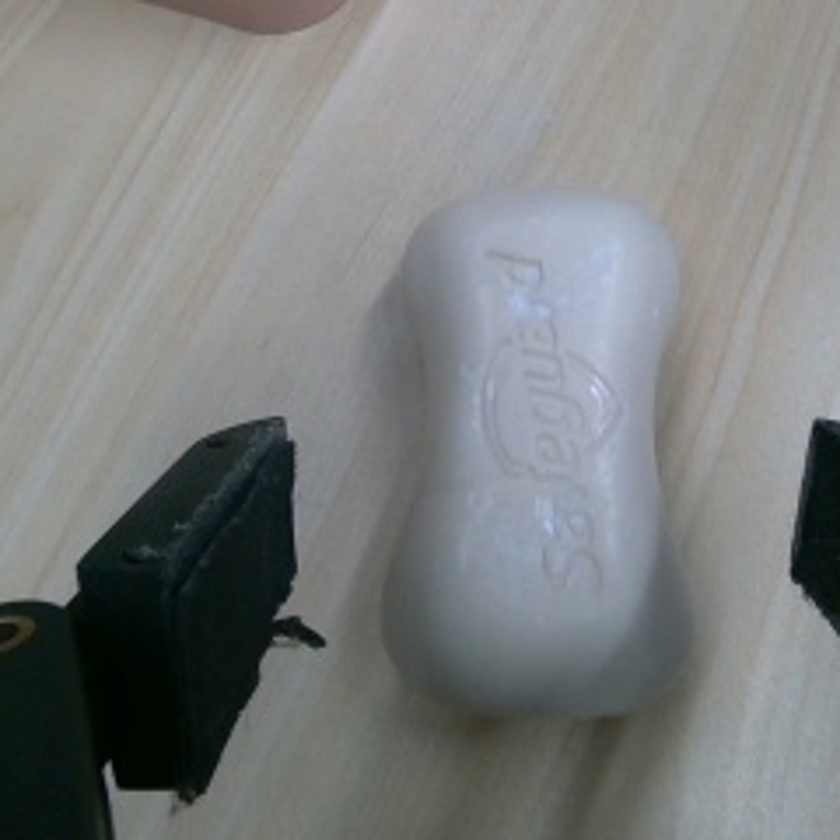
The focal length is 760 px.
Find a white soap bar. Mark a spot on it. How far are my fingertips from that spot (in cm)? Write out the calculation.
Where the fingertips would meet: at (544, 470), depth ≈ 11.4 cm
White soap bar: at (533, 456), depth ≈ 12.0 cm
Ahead = object depth - fingertip depth = 12.0 - 11.4 = 0.6 cm
Right of the fingertips ≈ -0.1 cm
Down from the fingertips ≈ -0.2 cm
Distance = sqrt(ahead^2 + right^2 + down^2) = sqrt(0.6^2 + (-0.1)^2 + (-0.2)^2) = 0.6 cm
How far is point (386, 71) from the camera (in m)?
0.177
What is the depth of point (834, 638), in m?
0.140
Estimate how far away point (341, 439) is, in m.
0.154
